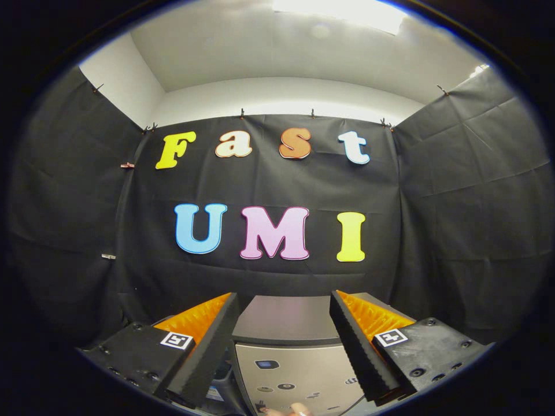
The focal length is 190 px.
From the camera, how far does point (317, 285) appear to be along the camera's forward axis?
2.848 ft

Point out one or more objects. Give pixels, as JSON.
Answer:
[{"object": "booth wall", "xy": [459, 190]}, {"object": "washing machine", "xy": [289, 361]}]

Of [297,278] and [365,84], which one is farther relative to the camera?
[365,84]

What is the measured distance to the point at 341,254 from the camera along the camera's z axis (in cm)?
91.0

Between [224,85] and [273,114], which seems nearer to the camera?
[273,114]

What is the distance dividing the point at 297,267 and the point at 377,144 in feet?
3.458

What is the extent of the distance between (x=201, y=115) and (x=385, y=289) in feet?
6.375

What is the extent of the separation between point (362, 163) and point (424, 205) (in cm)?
48.2

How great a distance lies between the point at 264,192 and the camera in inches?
40.78

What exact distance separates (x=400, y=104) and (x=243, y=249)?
214.9 centimetres

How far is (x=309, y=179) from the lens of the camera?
3.439 ft

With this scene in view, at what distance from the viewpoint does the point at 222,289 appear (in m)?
0.879

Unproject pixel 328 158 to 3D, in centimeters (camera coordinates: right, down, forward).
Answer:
(30.7, -34.7, 108.5)

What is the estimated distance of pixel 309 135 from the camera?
1146mm

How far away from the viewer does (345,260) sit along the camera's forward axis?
89.8 centimetres

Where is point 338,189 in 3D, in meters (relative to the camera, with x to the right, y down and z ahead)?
(0.341, -0.124, 1.022)

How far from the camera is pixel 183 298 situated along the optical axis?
0.863 meters

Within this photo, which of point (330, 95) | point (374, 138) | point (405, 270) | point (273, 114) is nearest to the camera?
point (405, 270)
